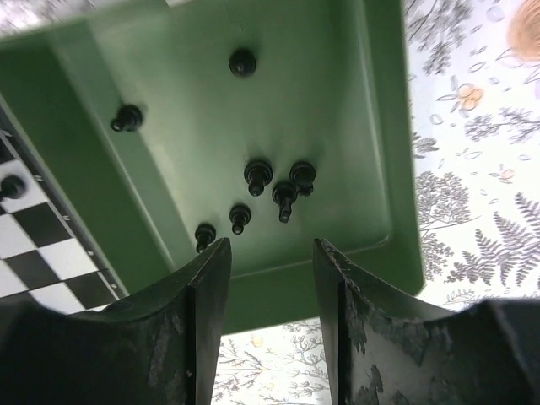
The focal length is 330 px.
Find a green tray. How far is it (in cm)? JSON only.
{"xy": [323, 100], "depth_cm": 20.6}
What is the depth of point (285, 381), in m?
0.337
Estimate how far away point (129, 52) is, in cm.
19.4
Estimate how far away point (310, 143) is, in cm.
21.9
